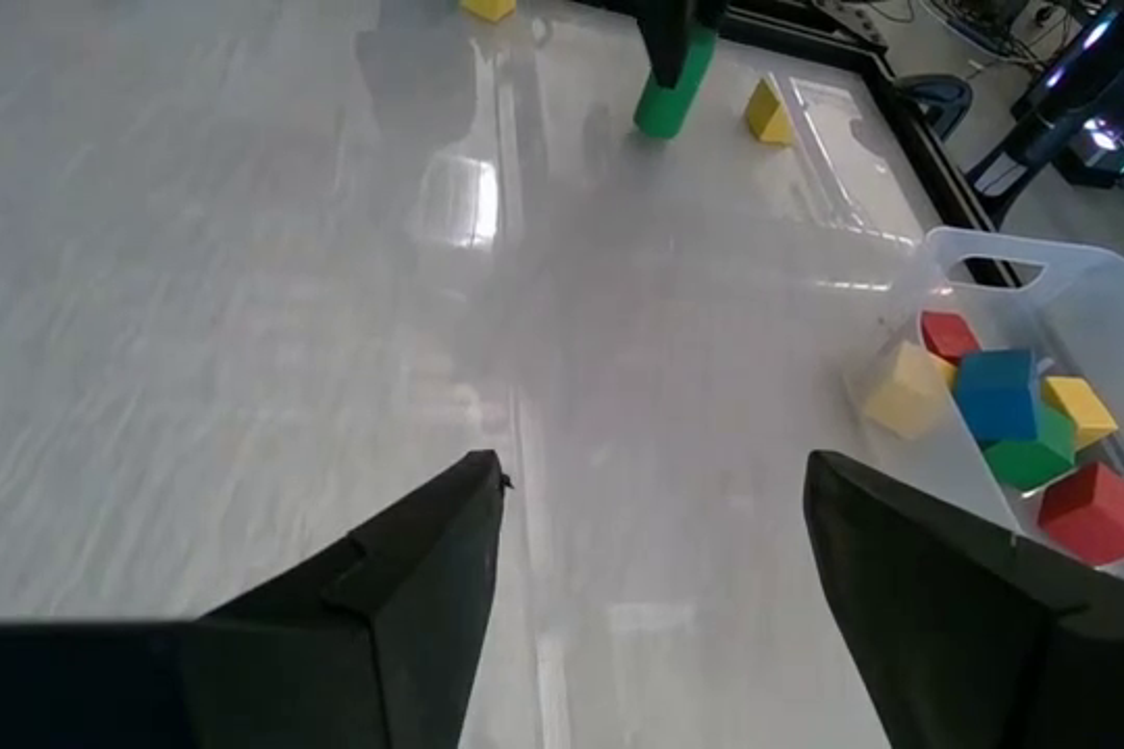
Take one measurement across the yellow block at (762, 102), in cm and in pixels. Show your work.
Actual size ≈ 4.4 cm
Endpoints: (757, 81), (773, 143)
Apparent size = sqrt((773 - 757)^2 + (143 - 81)^2) = 64 px
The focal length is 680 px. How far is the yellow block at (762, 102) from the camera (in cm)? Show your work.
Depth = focal length * actual size / apparent size = 680 * 4.4 / 64 = 46.8 cm
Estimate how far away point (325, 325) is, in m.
0.28
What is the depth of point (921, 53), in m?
2.89
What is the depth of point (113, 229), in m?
0.28
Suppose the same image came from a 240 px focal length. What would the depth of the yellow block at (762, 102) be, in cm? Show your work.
Depth = focal length * actual size / apparent size = 240 * 4.4 / 64 = 16.5 cm
